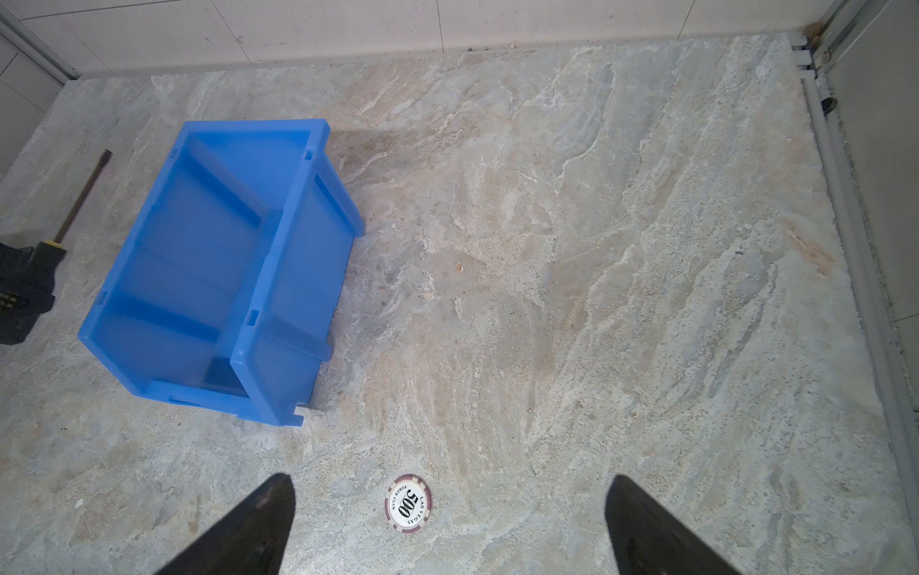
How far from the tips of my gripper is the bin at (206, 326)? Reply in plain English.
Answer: Distance is 36.1 cm.
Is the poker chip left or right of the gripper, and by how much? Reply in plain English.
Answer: Something like 3.7 cm left.
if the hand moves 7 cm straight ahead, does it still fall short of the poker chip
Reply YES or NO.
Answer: YES.
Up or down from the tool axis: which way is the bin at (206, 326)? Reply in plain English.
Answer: Move down.
